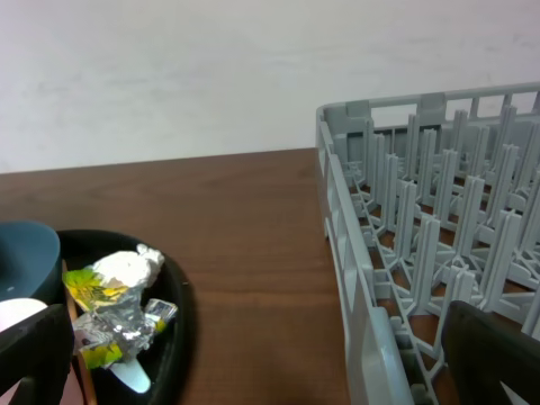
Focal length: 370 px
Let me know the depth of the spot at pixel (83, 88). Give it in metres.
0.581 metres
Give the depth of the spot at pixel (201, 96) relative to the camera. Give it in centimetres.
57.8 centimetres
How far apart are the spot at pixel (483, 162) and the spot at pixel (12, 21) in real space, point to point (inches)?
26.6 inches
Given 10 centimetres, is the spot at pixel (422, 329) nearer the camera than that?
no
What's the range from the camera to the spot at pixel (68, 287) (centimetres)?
30.4 centimetres
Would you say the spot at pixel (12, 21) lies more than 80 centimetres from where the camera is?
no
